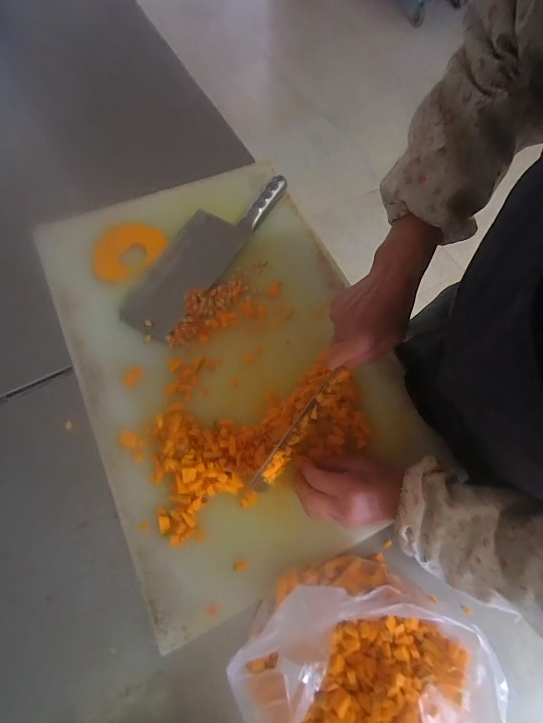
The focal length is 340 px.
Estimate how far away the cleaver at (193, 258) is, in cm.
48.7
